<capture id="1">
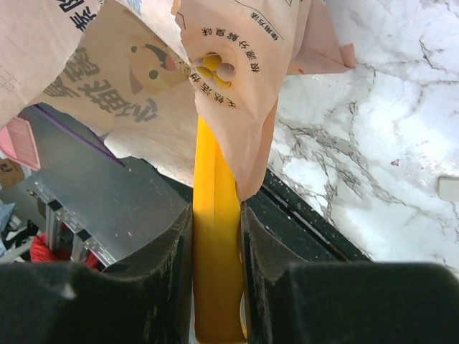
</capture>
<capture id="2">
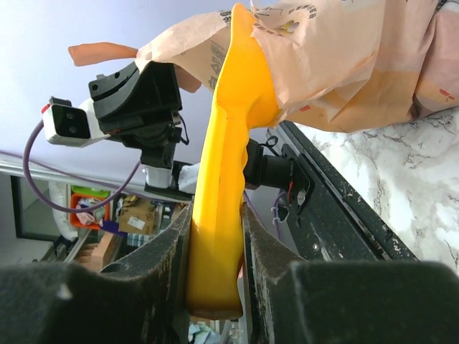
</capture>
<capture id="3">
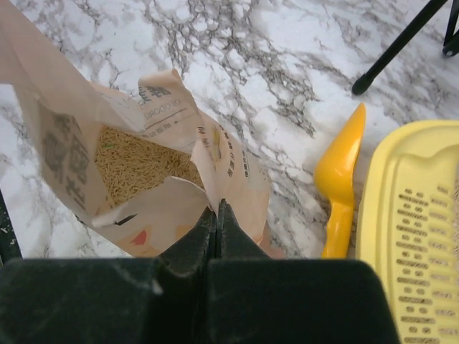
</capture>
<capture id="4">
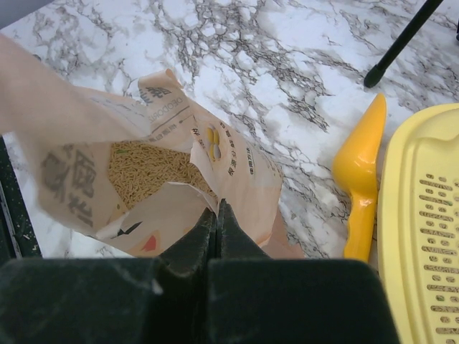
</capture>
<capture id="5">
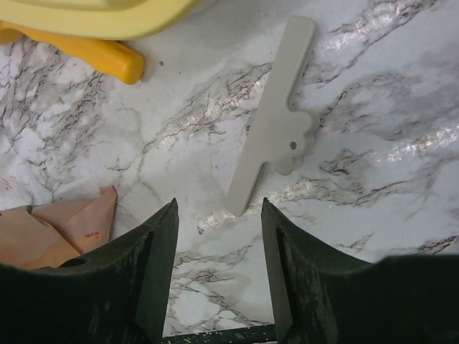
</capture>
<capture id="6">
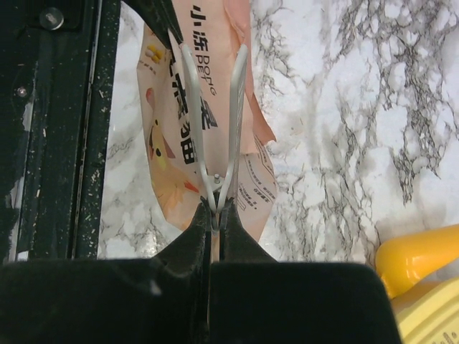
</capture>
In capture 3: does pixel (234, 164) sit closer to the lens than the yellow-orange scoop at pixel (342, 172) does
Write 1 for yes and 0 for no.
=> 1
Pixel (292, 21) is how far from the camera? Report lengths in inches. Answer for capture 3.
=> 17.0
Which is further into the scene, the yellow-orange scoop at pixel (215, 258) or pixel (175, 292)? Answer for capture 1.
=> yellow-orange scoop at pixel (215, 258)
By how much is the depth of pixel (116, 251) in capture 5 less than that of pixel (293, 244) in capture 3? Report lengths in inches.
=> 8.9
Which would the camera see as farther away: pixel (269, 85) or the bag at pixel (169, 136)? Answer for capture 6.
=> pixel (269, 85)
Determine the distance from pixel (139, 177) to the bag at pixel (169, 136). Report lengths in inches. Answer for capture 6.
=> 6.3
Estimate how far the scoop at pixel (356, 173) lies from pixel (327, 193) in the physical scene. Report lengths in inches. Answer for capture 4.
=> 2.1
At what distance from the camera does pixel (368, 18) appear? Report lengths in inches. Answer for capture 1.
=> 9.3
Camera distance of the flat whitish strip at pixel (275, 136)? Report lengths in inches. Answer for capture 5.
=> 7.7
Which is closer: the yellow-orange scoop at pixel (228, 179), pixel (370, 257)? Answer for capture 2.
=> yellow-orange scoop at pixel (228, 179)
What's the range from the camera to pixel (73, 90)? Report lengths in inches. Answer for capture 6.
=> 14.1
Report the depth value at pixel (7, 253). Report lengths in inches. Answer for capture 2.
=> 104.5
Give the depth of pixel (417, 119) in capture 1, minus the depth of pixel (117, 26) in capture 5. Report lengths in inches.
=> 4.5
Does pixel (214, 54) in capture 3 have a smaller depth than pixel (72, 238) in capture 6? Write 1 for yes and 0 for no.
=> 0
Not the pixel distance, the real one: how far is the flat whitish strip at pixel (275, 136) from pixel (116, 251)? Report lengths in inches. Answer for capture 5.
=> 5.4
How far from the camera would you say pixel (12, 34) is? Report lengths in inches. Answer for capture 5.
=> 9.5
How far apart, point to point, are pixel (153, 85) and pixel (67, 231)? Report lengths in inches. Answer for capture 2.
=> 109.2
